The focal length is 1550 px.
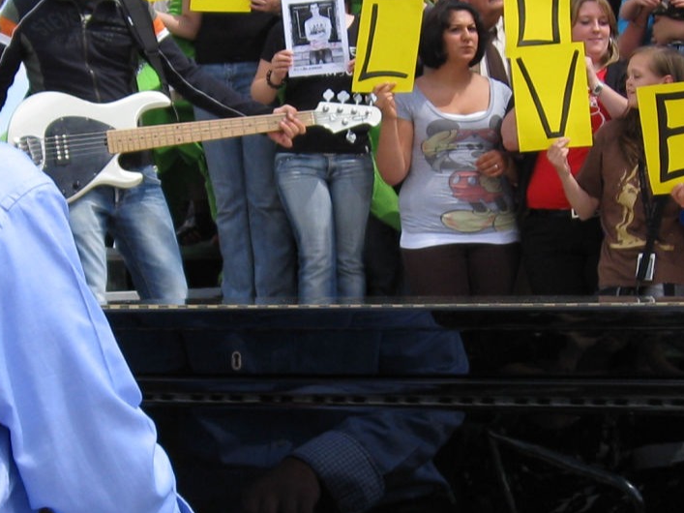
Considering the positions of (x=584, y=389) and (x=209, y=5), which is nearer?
(x=584, y=389)

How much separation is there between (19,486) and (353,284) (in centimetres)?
483

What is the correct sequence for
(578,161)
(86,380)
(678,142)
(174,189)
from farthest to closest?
(174,189) → (578,161) → (678,142) → (86,380)

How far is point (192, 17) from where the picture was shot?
7.19m

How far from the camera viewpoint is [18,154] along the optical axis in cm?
206

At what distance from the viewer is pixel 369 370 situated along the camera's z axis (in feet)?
9.00

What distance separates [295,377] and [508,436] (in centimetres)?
40

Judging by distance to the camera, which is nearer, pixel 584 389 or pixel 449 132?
pixel 584 389

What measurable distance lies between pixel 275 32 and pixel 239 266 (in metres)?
1.07

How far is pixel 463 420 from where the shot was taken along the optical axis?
8.86ft

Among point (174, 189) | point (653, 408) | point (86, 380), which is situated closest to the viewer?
point (86, 380)

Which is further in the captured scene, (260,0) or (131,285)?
(131,285)

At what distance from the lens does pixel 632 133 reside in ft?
20.8

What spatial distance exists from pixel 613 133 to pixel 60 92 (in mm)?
2287

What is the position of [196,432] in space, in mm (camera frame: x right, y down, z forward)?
(-271, 328, 2893)

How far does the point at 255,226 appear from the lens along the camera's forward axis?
6.97 metres

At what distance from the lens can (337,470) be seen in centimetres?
276

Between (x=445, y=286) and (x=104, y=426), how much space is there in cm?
456

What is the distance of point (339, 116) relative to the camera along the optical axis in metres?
6.04

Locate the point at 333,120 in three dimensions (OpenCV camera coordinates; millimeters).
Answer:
(-33, -525, 6048)

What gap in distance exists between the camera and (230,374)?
9.41 feet

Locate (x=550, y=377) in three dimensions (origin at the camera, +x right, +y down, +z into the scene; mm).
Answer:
(354, 207, 2639)

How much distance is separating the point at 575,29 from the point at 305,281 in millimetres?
1628
